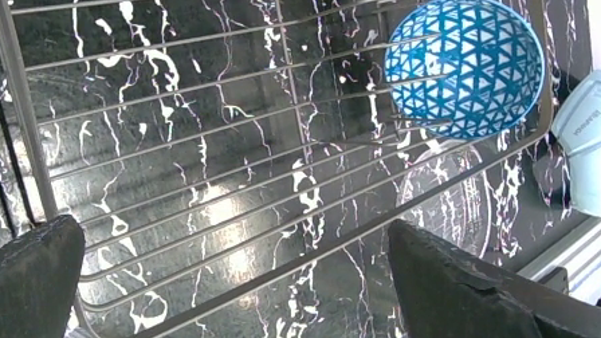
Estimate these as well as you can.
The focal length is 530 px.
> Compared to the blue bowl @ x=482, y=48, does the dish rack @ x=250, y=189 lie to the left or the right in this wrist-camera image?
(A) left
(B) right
(A) left
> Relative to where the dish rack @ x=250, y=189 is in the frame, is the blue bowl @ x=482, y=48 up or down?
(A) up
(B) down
(A) up
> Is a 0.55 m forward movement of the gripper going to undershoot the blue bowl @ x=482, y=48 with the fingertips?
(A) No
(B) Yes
(A) No
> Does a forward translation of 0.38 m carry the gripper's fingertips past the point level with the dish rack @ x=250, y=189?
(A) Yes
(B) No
(A) Yes
